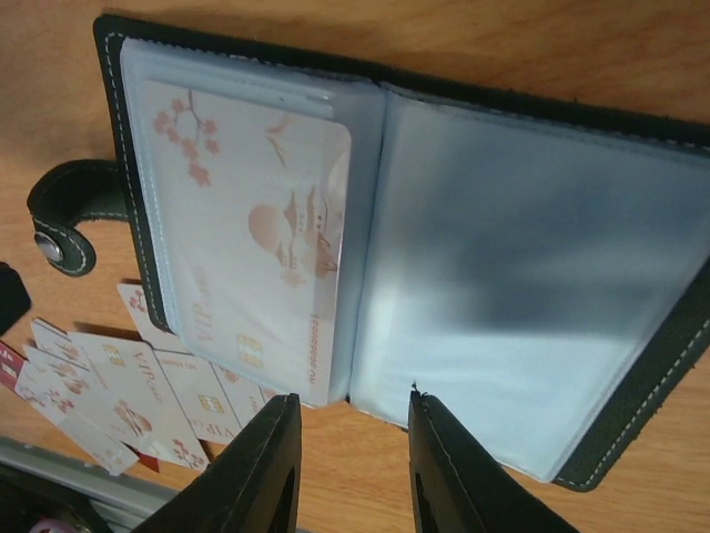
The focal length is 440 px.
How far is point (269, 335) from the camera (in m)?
0.126
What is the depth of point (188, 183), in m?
0.109
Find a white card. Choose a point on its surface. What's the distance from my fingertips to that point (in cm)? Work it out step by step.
Where the fingertips would meet: at (354, 418), depth ≈ 9.5 cm
White card: at (131, 293), depth ≈ 16.7 cm
Forward = object depth - fingertip depth = 16.7 - 9.5 = 7.2 cm
Right of the fingertips ≈ -8.6 cm
Down from the fingertips ≈ -2.2 cm
Distance = sqrt(forward^2 + right^2 + down^2) = sqrt(7.2^2 + (-8.6)^2 + (-2.2)^2) = 11.4 cm
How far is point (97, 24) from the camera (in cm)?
11.0
